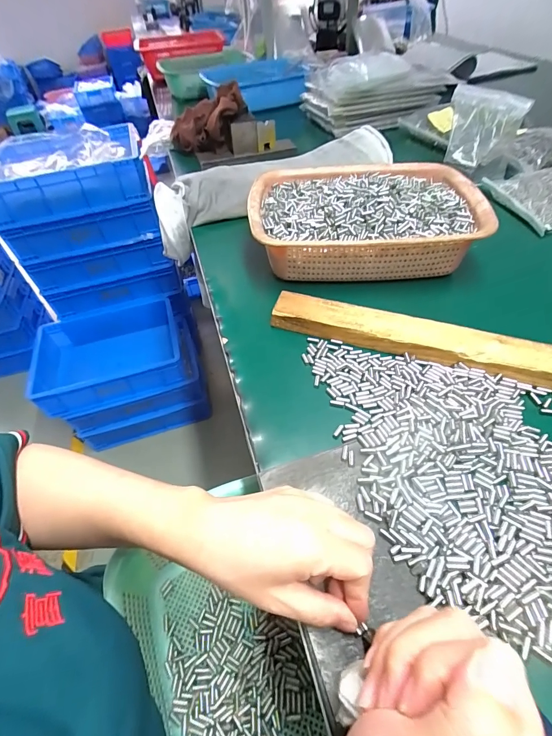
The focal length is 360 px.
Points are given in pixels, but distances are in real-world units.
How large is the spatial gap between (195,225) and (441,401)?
457 millimetres

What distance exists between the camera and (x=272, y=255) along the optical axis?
17.05 inches

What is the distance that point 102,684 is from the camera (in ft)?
0.542

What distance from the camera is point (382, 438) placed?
1.040 ft

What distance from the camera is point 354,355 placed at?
38.4 cm

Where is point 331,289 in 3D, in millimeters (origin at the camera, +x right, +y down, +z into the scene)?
(72, -102, 472)

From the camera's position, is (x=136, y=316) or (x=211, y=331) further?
(x=211, y=331)

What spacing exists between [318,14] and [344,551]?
1.622 m

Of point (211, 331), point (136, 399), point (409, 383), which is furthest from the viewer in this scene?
point (211, 331)

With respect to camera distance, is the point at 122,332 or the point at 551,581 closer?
the point at 551,581

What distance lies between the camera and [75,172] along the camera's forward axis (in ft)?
2.861

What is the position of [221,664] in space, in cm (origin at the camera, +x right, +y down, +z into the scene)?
(-5.2, 28.3, 34.5)

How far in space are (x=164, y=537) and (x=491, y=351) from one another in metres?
0.330

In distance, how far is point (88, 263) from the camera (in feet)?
3.433

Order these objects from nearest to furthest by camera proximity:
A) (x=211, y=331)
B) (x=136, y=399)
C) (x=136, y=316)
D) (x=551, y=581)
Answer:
(x=551, y=581) < (x=136, y=399) < (x=136, y=316) < (x=211, y=331)

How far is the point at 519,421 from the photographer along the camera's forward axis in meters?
0.316

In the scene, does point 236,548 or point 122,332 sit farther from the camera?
point 122,332

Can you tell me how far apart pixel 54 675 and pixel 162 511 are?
3.78 inches

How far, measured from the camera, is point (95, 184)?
2.977ft

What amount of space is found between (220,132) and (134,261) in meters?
0.488

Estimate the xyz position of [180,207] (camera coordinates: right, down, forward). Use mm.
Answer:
(-151, -254, 572)

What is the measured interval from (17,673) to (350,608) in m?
0.171

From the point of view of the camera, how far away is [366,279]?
0.458 m
